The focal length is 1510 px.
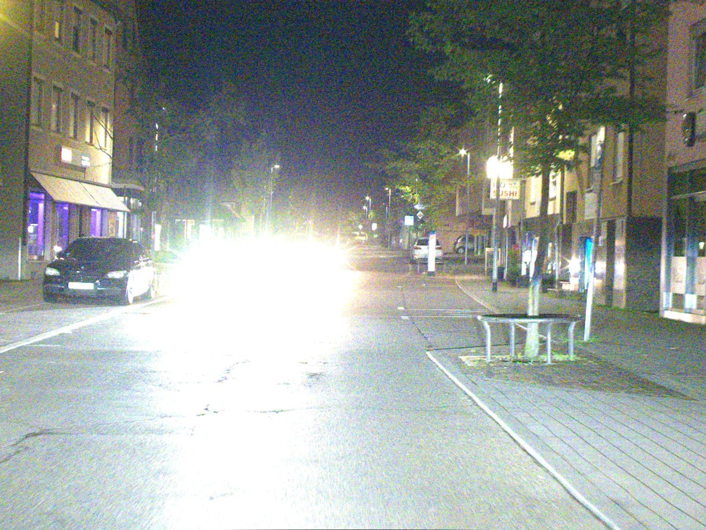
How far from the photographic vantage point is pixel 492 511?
892 cm

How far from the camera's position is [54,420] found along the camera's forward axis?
42.2 ft

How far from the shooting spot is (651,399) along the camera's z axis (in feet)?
48.4

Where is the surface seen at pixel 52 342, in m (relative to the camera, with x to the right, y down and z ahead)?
(-4.33, 1.11, 21.78)

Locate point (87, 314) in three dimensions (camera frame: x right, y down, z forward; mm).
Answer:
(-5135, 953, 29250)

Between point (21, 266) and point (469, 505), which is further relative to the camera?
point (21, 266)

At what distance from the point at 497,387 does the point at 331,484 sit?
21.7 ft

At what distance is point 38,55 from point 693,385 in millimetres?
31243

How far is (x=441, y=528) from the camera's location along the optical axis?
331 inches

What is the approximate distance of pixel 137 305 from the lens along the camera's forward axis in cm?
3273

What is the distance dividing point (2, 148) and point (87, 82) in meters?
5.99

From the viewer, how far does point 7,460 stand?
1056cm

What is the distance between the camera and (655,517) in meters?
8.60

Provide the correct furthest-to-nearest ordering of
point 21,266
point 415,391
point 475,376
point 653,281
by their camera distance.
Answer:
point 21,266, point 653,281, point 475,376, point 415,391

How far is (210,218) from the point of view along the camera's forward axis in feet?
262

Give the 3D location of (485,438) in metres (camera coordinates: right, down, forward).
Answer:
(1.06, 1.38, 12.17)

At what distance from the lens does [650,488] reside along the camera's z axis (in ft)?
31.4

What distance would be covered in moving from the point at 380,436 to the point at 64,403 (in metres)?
3.50

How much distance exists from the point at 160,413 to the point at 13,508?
478cm

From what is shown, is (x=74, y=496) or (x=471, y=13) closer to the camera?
(x=74, y=496)

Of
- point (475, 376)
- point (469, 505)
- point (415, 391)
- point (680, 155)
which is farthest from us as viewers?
point (680, 155)

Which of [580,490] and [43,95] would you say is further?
[43,95]

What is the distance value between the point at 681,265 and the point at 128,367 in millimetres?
14928
